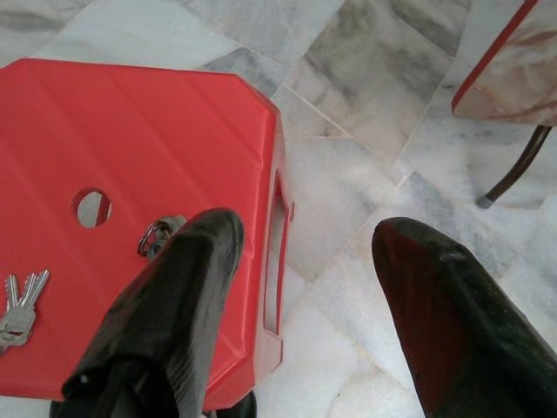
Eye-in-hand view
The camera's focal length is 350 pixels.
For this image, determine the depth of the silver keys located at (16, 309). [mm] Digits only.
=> 241
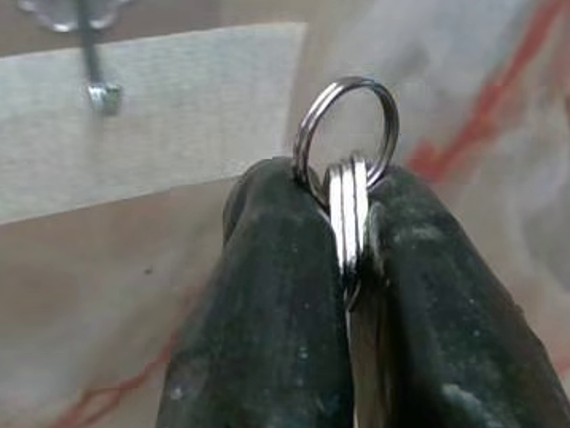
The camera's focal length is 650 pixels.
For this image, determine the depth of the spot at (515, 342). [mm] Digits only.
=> 64
